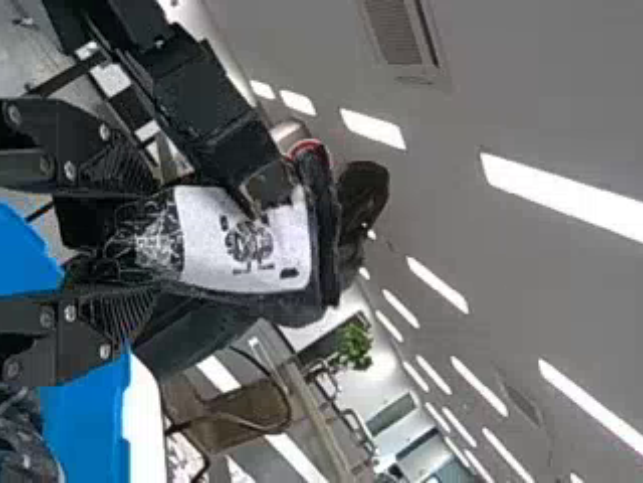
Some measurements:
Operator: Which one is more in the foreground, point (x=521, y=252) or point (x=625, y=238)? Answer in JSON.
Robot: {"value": "point (x=625, y=238)"}
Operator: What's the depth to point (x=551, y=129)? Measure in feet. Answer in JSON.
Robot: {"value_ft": 8.1}
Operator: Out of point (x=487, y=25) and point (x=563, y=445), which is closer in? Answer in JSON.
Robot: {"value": "point (x=487, y=25)"}
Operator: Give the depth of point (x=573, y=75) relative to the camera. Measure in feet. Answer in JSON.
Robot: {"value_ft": 7.0}
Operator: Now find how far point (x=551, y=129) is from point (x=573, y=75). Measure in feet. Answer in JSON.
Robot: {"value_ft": 1.2}
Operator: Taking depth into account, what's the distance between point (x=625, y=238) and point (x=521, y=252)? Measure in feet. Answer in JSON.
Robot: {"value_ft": 3.6}
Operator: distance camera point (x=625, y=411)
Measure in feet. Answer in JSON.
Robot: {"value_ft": 12.0}
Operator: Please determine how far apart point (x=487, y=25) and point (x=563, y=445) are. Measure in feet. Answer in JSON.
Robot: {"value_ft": 17.0}
